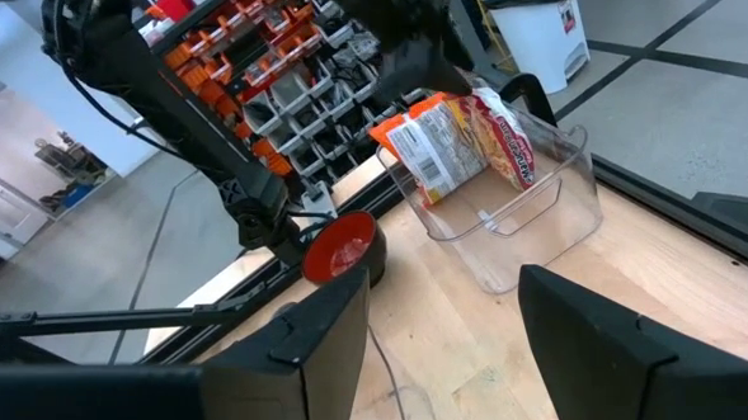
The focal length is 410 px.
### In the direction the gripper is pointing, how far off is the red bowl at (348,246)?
Around 400 millimetres.

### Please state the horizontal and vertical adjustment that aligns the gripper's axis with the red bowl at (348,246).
Left: 85 millimetres / down: 182 millimetres.

